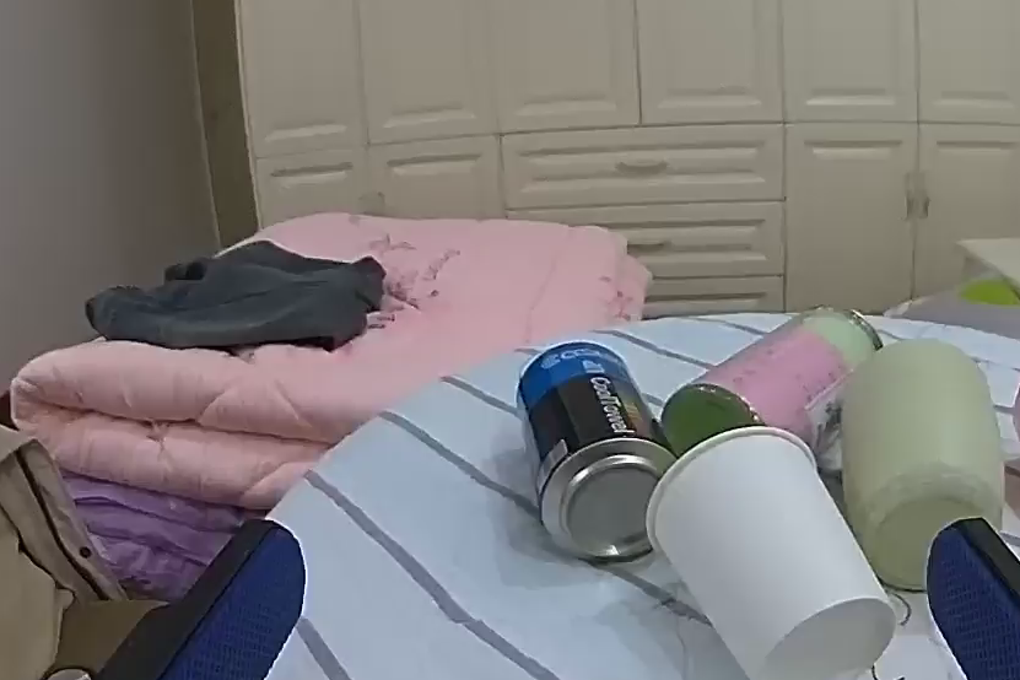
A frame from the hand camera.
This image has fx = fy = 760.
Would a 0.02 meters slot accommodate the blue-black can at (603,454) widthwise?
No

